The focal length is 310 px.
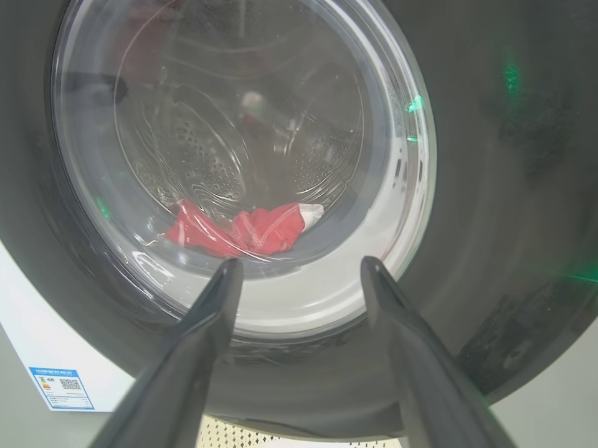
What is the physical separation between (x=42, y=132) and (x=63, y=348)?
0.994ft

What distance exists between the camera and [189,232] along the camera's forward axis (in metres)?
0.383

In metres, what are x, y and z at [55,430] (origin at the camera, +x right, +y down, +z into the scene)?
(-0.406, 0.345, 0.467)

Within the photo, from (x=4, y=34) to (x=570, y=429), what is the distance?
101.4cm

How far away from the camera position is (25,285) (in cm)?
34.3

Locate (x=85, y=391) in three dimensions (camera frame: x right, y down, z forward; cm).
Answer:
(-33.3, 26.1, 44.6)

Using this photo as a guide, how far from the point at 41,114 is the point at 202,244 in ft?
0.661

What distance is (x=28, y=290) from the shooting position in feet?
1.137

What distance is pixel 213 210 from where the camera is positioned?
39.0cm

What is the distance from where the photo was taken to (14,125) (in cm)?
24.4

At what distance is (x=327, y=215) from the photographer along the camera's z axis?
1.257 feet

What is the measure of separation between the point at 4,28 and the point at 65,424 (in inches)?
22.84

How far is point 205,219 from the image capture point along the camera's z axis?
1.278ft

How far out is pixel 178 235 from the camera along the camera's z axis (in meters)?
0.378

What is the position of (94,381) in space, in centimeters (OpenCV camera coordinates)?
(-30.9, 23.9, 43.6)

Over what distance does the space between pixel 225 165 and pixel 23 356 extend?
0.393m

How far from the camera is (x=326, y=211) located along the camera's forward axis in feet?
1.260

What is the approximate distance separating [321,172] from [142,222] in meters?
0.218
